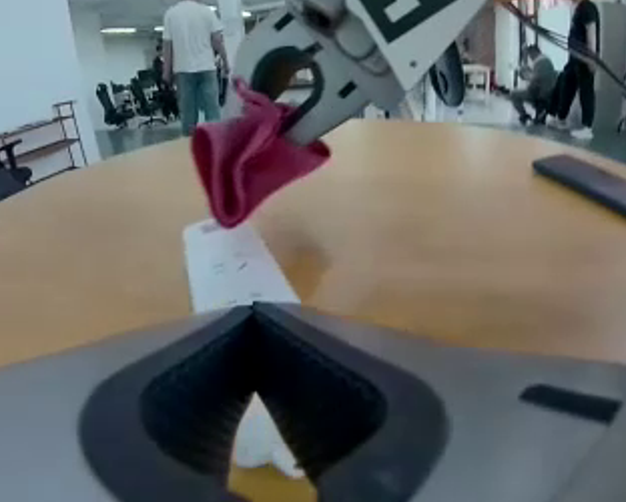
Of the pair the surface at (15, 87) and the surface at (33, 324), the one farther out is the surface at (15, 87).
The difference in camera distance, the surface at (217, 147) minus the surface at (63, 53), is -160 cm.
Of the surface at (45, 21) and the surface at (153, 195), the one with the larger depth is the surface at (45, 21).
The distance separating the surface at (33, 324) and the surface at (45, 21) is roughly 313 cm.
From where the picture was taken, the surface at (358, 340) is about 9 cm away.
